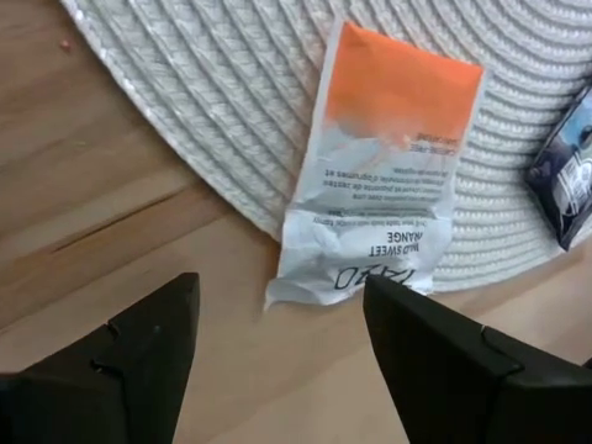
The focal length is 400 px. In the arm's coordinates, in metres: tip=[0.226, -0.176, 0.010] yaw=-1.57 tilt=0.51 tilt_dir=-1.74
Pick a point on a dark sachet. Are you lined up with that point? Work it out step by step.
Dark sachet: pixel (585, 158)
Where the gripper would land: (275, 283)
Gap right in the picture ~ 0.140 m
Gap up in the picture ~ 0.021 m
Picture right, in the arm's axes = (cos(yaw), sin(yaw)) = (cos(-1.57), sin(-1.57)) = (0.001, -1.000)
Picture up, in the arm's axes = (-sin(yaw), cos(yaw)) = (1.000, 0.001)
Move = gap right * picture right + gap up * picture up = 0.140 * (0.001, -1.000) + 0.021 * (1.000, 0.001) = (0.021, -0.140) m
Target = tip + move = (0.226, -0.176) + (0.021, -0.140) = (0.247, -0.316) m
Length of the move = sqrt(0.021**2 + (-0.140)**2) = 0.142 m
Lined up (within 0.02 m)? 0.142 >= 0.02, so no
